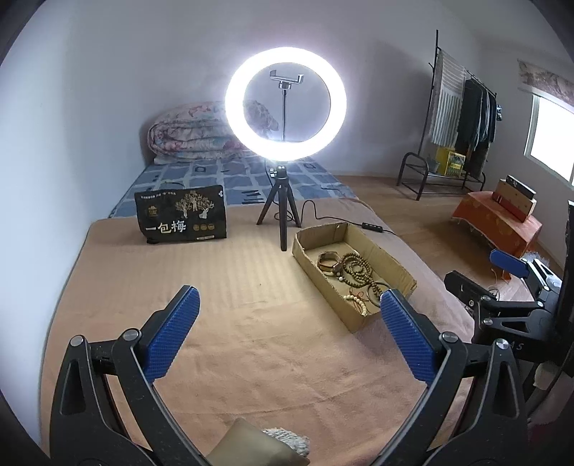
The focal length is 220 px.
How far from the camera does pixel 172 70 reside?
107.9cm

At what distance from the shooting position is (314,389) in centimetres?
27.0

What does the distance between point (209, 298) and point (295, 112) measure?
161.3 centimetres

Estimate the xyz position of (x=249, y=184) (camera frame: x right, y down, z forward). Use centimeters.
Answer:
(-16.2, -18.1, 91.5)

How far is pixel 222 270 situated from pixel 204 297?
0.085 m

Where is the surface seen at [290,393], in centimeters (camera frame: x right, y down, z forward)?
(0.4, 25.1, 26.4)

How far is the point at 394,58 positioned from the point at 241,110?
2053 millimetres

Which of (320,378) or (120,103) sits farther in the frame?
(120,103)

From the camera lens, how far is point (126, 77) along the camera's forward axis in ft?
1.990

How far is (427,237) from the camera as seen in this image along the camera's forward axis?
1.260 m

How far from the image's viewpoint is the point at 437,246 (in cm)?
118.1

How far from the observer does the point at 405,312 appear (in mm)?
86

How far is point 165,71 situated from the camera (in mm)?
1061

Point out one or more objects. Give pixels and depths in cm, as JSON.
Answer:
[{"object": "open cardboard box", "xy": [395, 264], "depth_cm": 44.6}]

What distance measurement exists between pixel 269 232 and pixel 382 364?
43.8 centimetres

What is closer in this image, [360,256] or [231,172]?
[360,256]

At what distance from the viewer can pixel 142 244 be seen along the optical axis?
507 mm

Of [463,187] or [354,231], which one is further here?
[463,187]
